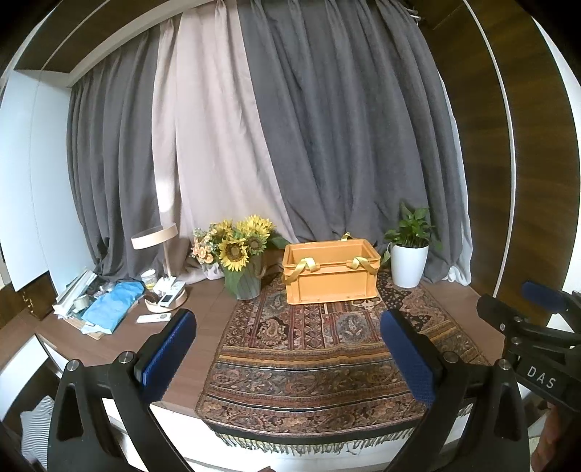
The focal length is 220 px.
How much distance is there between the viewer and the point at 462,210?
0.606 metres

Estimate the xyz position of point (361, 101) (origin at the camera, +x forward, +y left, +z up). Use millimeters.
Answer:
(603, -245, 488)

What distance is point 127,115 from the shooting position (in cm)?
63.4

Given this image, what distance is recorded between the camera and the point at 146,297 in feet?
2.359

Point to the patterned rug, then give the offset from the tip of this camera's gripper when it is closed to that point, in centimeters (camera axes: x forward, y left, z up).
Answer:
(309,348), offset (37.4, -5.2, -21.4)

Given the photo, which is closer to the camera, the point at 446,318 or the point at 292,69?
the point at 446,318

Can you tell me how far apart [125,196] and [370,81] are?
1061 mm

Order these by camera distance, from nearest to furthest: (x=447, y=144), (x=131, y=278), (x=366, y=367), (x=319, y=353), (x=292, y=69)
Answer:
(x=366, y=367), (x=319, y=353), (x=447, y=144), (x=292, y=69), (x=131, y=278)

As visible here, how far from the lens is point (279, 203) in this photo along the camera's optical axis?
85.8 cm

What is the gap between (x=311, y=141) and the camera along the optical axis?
2.285ft

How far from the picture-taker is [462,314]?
19.67 inches

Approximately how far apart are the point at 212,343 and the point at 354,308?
423 mm

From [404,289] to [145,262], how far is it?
1098 mm

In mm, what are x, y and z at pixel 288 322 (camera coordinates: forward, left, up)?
(616, -3, -218)

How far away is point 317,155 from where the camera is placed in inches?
28.01

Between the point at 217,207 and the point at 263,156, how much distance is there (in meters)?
0.254

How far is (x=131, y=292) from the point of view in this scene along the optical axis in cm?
78.9

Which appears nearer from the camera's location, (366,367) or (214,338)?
(366,367)

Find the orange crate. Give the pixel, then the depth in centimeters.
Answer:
(331, 272), 64.4 centimeters
